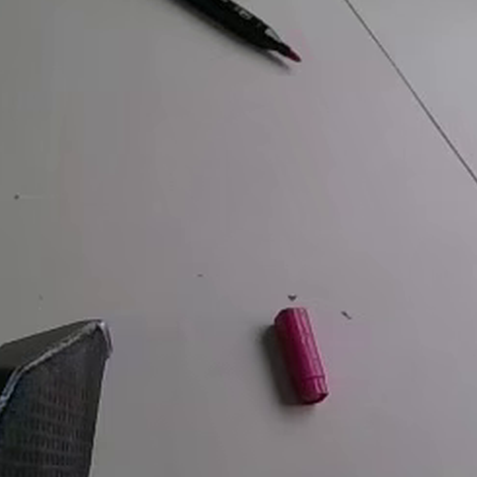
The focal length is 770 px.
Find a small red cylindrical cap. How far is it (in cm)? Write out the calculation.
Pixel: (294, 330)
Edges: (287, 308), (314, 401)
Span in the image = sqrt((314 - 287)^2 + (401 - 308)^2) = 97 px
Real span: about 3.2 cm
Depth = focal length * real span / span in the image = 770 * 3.2 / 97 = 25.4 cm
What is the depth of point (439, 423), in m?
0.253
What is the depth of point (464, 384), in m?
0.267
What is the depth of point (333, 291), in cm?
27.0
